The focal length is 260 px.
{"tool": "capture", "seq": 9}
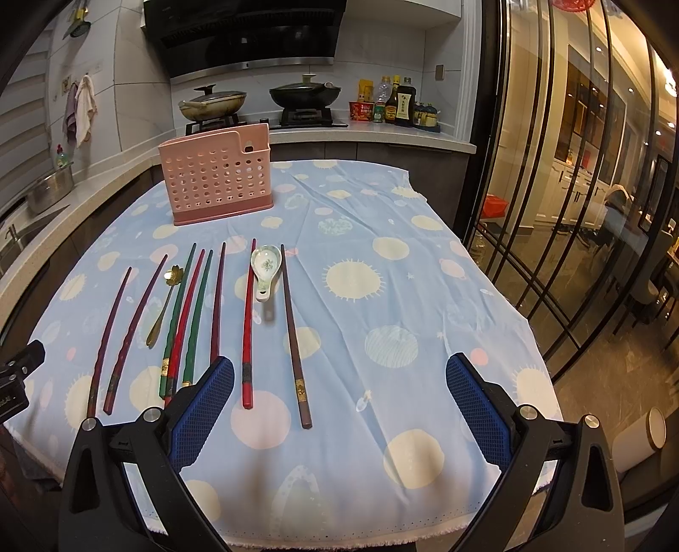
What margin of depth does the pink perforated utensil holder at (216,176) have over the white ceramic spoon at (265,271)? Approx. 6.6 cm
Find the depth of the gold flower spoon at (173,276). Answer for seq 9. Approx. 27.7 cm
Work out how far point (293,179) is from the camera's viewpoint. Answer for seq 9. Approx. 54.8 cm
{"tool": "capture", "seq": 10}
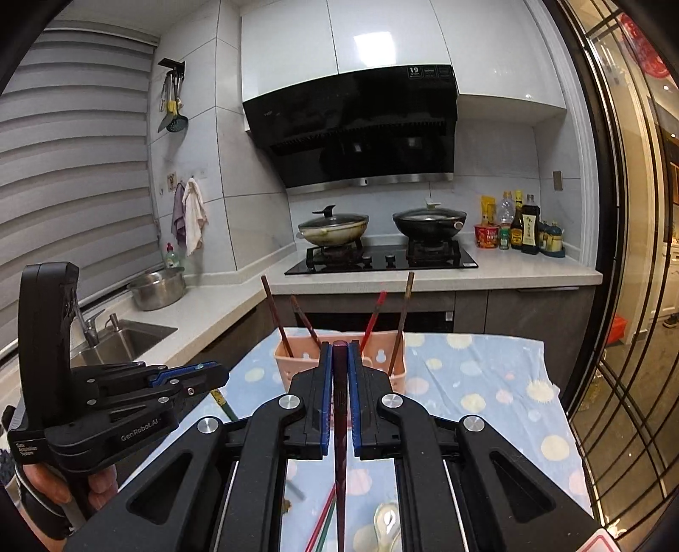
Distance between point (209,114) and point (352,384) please Approx. 115.0 cm
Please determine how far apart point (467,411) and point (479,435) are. Approx. 39.7 cm
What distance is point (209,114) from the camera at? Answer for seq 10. Approx. 80.2 cm
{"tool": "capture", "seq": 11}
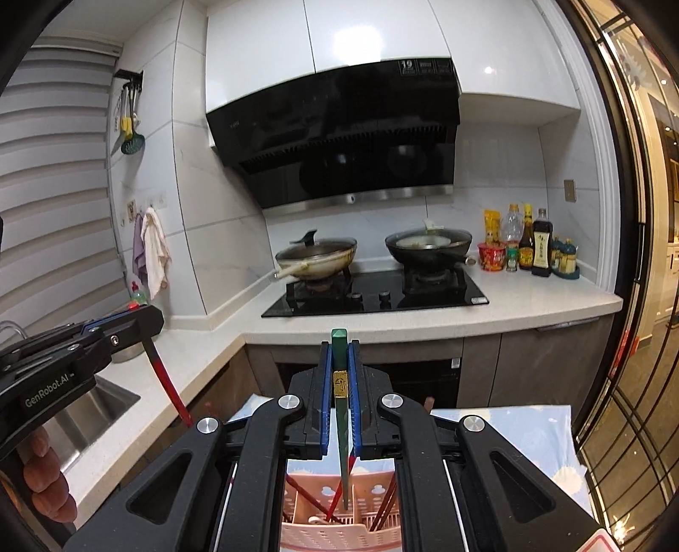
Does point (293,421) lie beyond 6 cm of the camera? Yes
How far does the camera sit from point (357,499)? Approx. 24.3 cm
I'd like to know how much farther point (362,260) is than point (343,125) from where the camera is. Approx. 49.3 cm
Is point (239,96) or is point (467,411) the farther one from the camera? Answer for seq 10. Point (239,96)
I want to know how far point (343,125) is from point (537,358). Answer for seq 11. Approx. 99.1 cm
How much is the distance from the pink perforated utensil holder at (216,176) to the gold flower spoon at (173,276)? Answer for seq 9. Approx. 18.5 cm
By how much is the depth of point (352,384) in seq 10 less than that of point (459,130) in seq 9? 87.6 cm
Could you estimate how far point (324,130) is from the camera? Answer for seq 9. Approx. 81.9 cm
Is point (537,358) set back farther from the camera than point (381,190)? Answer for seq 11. No
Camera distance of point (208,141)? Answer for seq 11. Approx. 82.3 cm
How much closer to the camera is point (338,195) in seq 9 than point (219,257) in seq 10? 52.1 cm
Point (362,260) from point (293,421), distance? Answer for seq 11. Approx. 120.1 cm
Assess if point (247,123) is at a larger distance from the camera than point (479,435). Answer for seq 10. Yes
